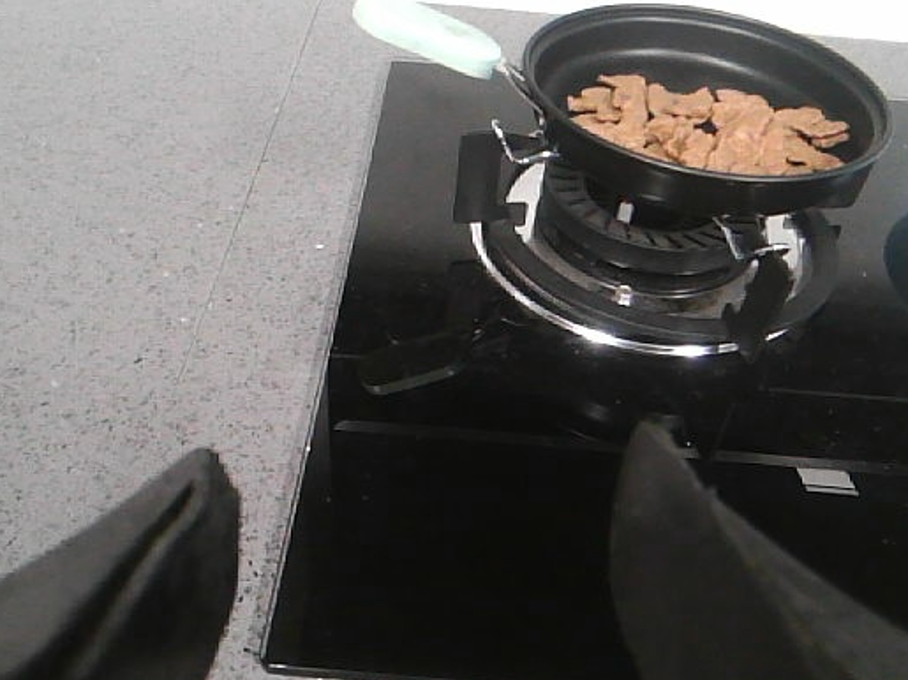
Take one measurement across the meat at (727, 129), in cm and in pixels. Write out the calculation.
Actual size: about 12.1 cm
Opposite edges: (567, 103), (830, 147)
Apparent size = sqrt((830 - 567)^2 + (147 - 103)^2) = 267 px
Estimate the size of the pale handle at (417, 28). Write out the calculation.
Actual size: about 6.4 cm
Opposite edges: (357, 4), (500, 63)
Apparent size = sqrt((500 - 357)^2 + (63 - 4)^2) = 155 px
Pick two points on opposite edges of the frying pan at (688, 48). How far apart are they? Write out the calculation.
Actual size: about 21.7 cm
Opposite edges: (364, 27), (877, 155)
Apparent size = sqrt((877 - 364)^2 + (155 - 27)^2) = 529 px
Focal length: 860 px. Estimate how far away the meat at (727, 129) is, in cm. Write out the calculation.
Distance = focal length * actual size / apparent size = 860 * 12.1 / 267 = 39.0 cm
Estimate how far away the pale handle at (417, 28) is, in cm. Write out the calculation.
Distance = focal length * actual size / apparent size = 860 * 6.4 / 155 = 35.5 cm
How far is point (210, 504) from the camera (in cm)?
10.0
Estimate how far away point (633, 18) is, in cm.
45.2
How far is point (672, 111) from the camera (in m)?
0.407
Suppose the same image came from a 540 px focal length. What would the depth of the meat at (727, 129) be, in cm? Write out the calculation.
Distance = focal length * actual size / apparent size = 540 * 12.1 / 267 = 24.5 cm
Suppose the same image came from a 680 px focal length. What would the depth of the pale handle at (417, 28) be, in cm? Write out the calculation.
Distance = focal length * actual size / apparent size = 680 * 6.4 / 155 = 28.1 cm
